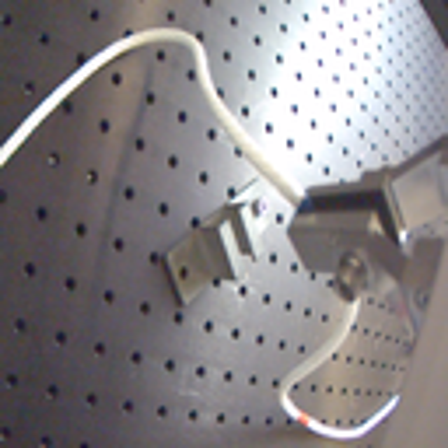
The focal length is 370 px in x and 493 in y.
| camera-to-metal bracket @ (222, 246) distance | 23 centimetres |
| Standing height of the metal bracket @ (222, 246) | 3 centimetres |
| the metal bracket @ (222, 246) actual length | 8 centimetres |
